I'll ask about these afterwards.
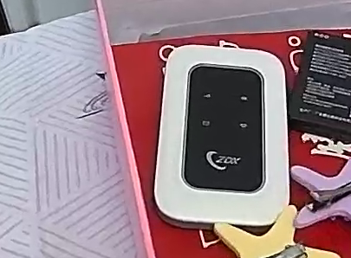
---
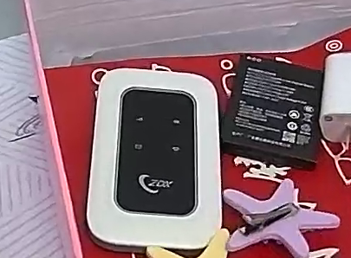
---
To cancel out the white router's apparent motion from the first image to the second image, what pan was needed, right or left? Left
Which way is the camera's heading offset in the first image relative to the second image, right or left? Left
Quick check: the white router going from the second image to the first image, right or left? Right
